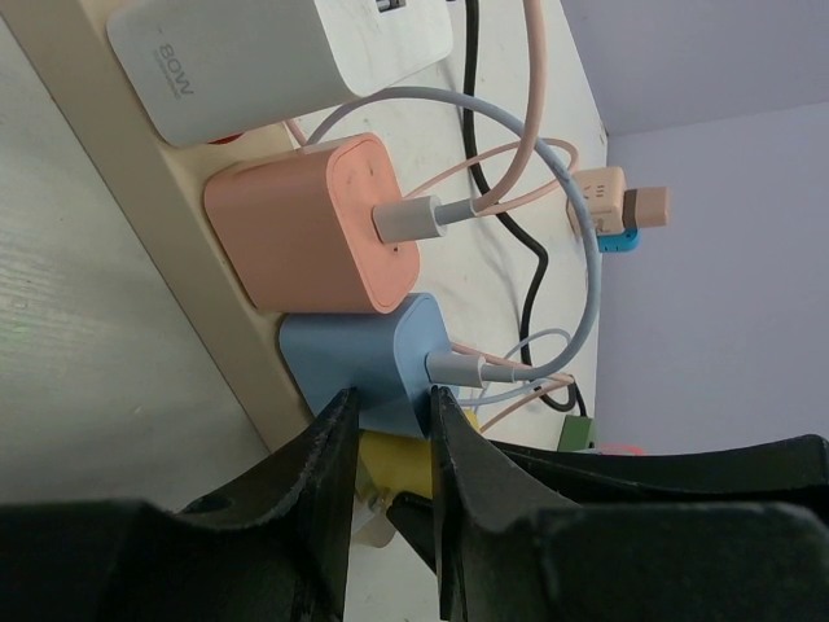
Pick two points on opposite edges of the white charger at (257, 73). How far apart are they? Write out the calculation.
Actual size ≈ 6.4 cm
Endpoints: (126, 73), (415, 73)
Size in pixels = 415 - 126 = 289 px
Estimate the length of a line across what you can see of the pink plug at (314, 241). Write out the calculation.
Actual size ≈ 4.0 cm
Endpoints: (292, 153), (332, 311)
Size in pixels = √((332 - 292)² + (311 - 153)²) = 163 px
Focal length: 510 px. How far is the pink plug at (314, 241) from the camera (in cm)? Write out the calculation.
Depth = focal length · actual size / size in pixels = 510 · 4.0 / 163 = 12.5 cm
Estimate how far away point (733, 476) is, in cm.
14.5
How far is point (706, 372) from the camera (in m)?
0.703
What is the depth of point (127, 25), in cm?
10.5
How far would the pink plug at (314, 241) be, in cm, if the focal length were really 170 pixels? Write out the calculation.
Depth = focal length · actual size / size in pixels = 170 · 4.0 / 163 = 4.2 cm
